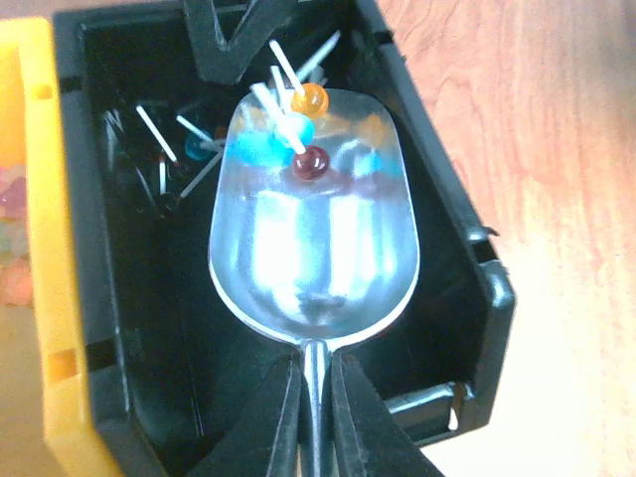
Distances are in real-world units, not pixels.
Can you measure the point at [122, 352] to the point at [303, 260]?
Around 5.6 centimeters.
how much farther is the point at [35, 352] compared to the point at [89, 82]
About 4.0 centimeters further away.
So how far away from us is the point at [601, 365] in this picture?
Its depth is about 19.2 centimeters.
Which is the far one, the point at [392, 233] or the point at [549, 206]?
The point at [549, 206] is more distant.
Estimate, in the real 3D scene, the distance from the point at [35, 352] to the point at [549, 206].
It comes to 27.3 centimeters.
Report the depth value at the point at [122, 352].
10.1 centimeters.
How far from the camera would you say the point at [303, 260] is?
I'd estimate 12.0 centimeters.
